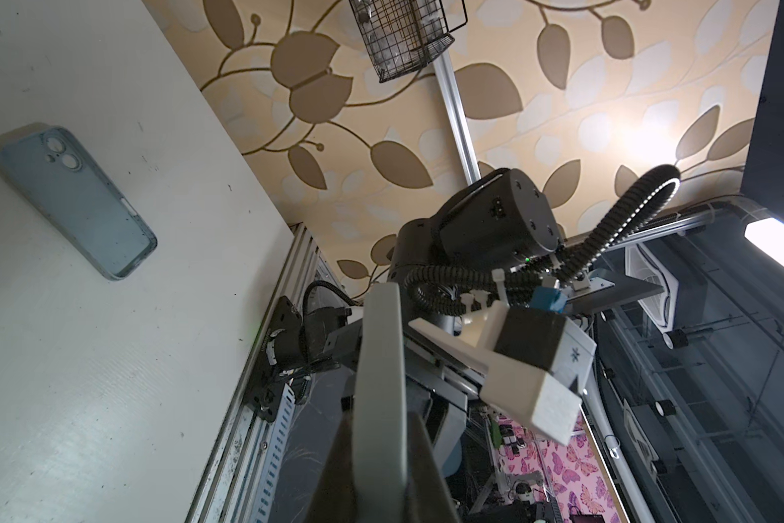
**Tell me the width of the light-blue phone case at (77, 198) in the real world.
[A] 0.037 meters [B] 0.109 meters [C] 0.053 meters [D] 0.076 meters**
[D] 0.076 meters

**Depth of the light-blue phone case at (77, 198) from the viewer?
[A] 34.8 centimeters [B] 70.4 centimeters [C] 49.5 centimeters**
[A] 34.8 centimeters

